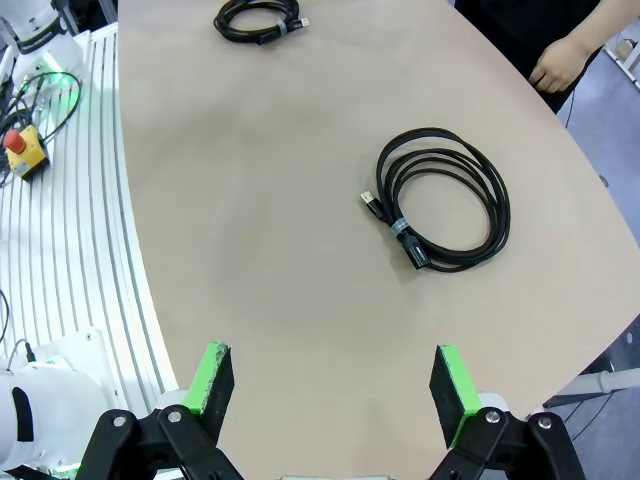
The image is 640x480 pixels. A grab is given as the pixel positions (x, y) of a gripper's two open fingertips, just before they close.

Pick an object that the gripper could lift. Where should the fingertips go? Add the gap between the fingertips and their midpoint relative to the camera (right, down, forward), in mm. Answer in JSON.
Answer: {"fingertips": [[432, 144], [439, 166]], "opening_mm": 33, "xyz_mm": [136, -109, 403]}

